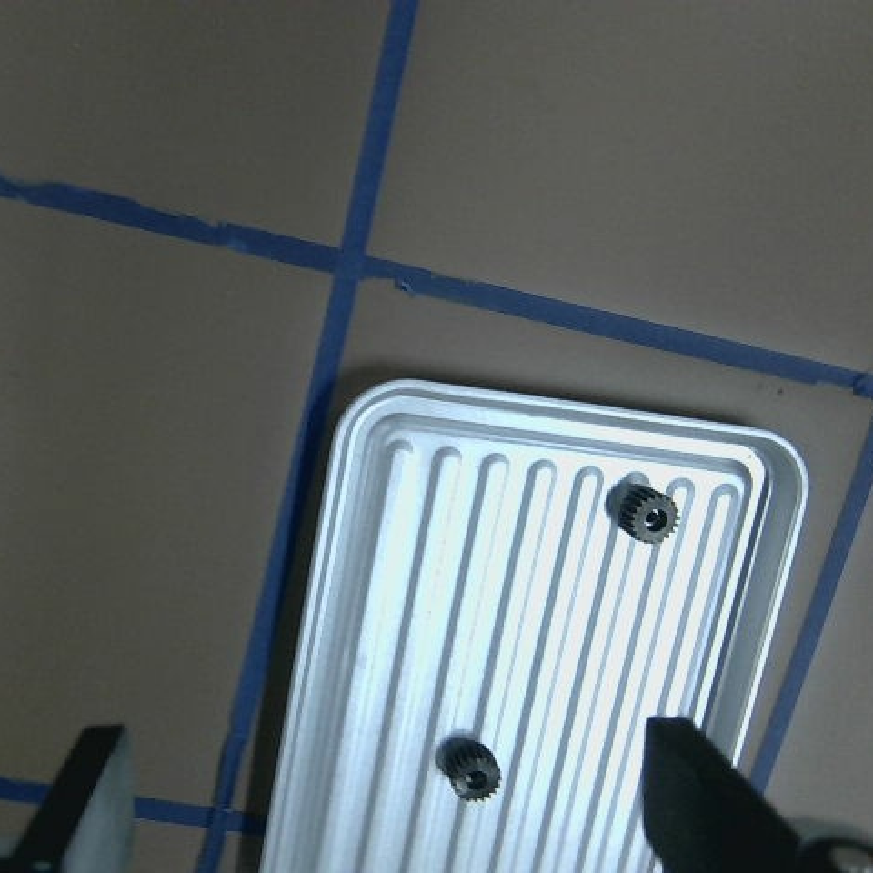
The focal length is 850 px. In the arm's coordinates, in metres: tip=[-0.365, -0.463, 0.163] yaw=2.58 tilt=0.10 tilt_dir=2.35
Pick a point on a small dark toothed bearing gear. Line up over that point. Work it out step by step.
Small dark toothed bearing gear: at (648, 513)
Where the gripper would land: (303, 520)
Gap right in the image ≈ 0.141 m
Gap up in the image ≈ -0.002 m
Image right, in the arm's axes = (cos(yaw), sin(yaw)) = (cos(2.58), sin(2.58)) = (-0.846, 0.533)
Image up, in the arm's axes = (-sin(yaw), cos(yaw)) = (-0.533, -0.846)
Move = gap right · image right + gap up · image up = 0.141 · (-0.846, 0.533) + (-0.002) · (-0.533, -0.846) = (-0.118, 0.077) m
New position = tip + move = (-0.365, -0.463) + (-0.118, 0.077) = (-0.483, -0.386) m
Distance to move = √((-0.118)² + 0.077²) = 0.141 m
Already lined up (within 0.02 m)? 0.141 ≥ 0.02, so no
